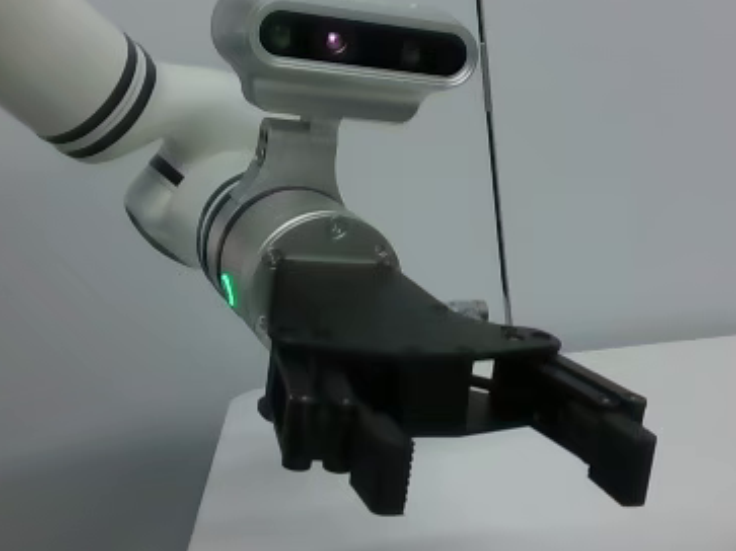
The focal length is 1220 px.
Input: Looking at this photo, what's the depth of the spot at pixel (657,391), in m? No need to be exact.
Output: Estimated at 0.72 m.
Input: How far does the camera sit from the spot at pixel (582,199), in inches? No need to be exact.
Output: Around 32 in.
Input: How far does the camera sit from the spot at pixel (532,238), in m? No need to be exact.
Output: Roughly 0.82 m.
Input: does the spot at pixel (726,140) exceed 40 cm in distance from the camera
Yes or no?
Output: Yes.
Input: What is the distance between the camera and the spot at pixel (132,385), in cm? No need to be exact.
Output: 83 cm, roughly.
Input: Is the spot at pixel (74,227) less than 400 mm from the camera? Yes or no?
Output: No.
